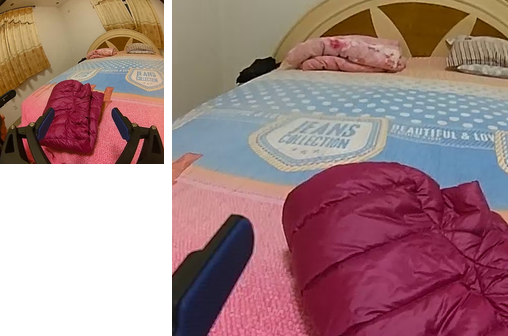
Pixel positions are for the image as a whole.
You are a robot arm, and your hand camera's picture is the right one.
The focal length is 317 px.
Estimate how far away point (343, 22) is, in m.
1.898
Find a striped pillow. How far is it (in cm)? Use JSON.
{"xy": [499, 59], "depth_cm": 159.7}
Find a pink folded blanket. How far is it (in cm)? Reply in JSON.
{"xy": [350, 54], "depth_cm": 144.5}
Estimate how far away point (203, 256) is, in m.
0.080
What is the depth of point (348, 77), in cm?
133.6
